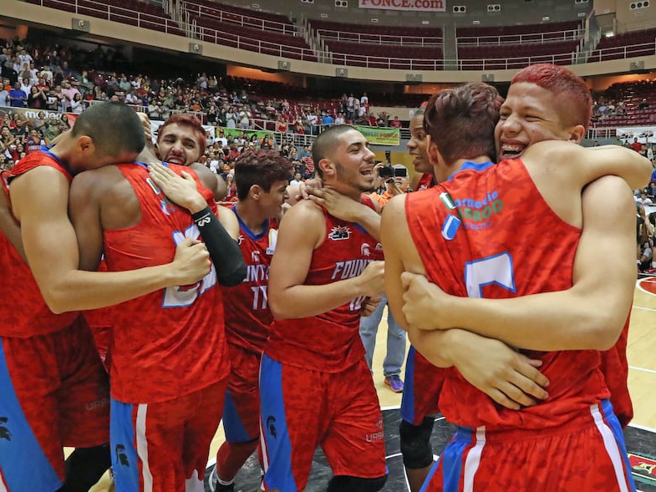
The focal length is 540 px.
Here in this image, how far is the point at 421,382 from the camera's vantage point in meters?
2.85

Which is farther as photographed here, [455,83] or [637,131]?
[455,83]

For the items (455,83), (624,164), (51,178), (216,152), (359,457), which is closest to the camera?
(624,164)

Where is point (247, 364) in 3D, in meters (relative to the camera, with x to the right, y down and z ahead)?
(-0.45, 0.67, 3.06)

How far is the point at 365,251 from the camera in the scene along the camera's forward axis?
8.60 ft

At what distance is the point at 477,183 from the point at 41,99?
14.9 m

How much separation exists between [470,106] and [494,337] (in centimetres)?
72

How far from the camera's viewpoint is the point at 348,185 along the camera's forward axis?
2693 mm

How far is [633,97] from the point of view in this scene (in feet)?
87.4

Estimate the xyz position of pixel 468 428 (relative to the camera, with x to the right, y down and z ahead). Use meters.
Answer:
(0.39, 0.51, 1.51)

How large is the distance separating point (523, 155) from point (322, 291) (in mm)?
1119

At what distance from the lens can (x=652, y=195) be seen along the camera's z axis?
55.7 feet

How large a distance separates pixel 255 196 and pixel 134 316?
1115 millimetres

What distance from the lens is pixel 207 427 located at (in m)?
2.26

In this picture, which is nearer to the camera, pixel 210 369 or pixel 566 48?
pixel 210 369

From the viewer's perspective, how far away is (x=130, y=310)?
2.07 metres

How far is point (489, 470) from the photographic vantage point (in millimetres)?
1434

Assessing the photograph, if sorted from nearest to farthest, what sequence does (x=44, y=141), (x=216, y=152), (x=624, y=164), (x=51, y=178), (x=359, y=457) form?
(x=624, y=164) < (x=51, y=178) < (x=359, y=457) < (x=44, y=141) < (x=216, y=152)

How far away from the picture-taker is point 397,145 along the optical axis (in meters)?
22.9

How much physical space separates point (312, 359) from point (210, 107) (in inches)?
714

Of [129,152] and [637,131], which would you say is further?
[637,131]

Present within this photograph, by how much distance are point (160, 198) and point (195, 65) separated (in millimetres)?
24554

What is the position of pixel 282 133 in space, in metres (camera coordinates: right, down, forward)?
(-1.63, -4.07, 19.58)
